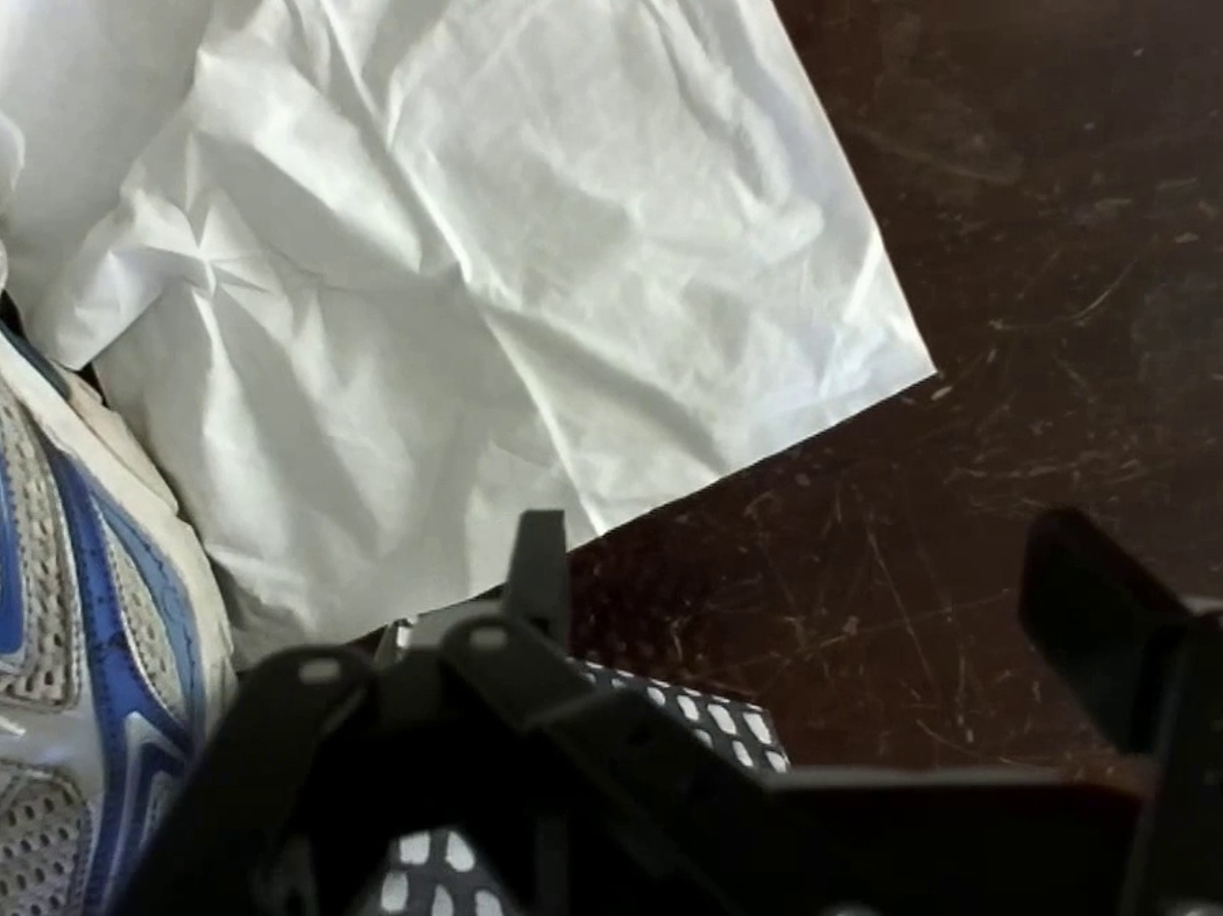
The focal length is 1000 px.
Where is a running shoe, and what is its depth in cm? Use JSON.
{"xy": [11, 548], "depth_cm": 20.8}
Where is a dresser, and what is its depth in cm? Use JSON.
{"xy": [1114, 342], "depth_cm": 27.0}
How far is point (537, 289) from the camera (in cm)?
24.7
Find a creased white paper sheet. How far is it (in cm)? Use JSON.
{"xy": [472, 261], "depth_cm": 24.4}
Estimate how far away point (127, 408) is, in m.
0.25
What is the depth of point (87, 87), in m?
0.24
